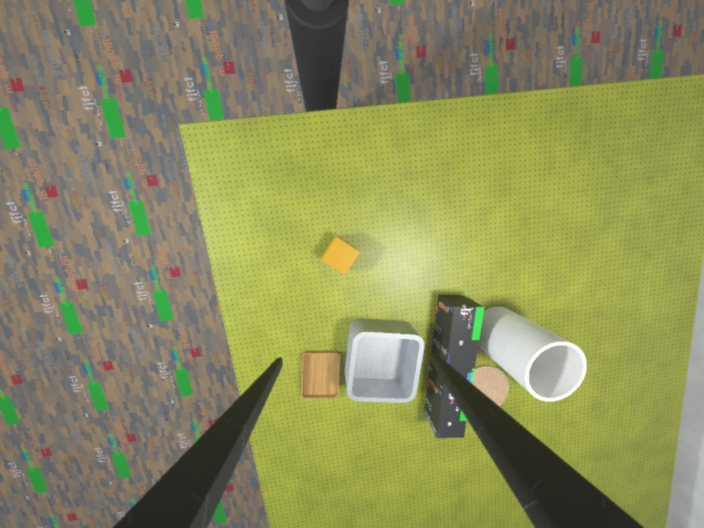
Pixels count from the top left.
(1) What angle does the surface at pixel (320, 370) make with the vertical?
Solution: 90°
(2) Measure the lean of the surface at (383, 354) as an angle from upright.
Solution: 90°
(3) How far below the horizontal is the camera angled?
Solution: 78°
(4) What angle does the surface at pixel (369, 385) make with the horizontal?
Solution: 90°
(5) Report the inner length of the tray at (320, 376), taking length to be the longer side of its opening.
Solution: 85 mm
